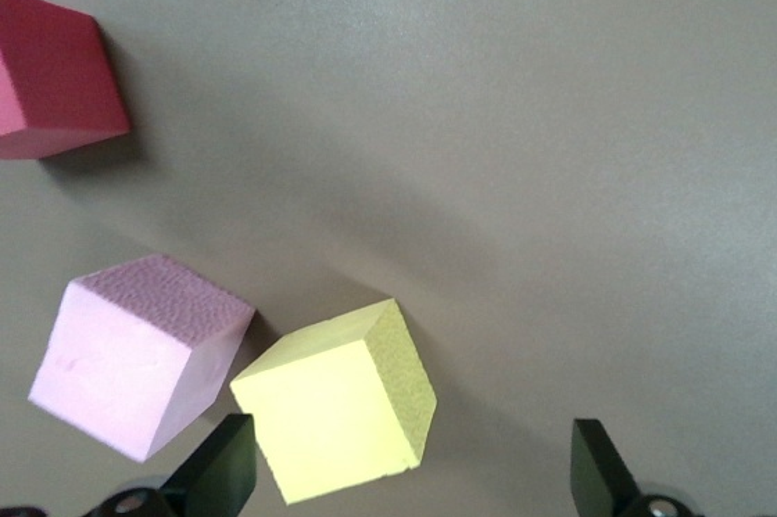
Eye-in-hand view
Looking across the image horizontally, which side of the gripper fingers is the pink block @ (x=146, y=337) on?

Left.

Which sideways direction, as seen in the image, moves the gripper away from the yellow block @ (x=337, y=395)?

Right.

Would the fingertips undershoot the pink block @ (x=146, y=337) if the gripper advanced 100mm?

Nope.

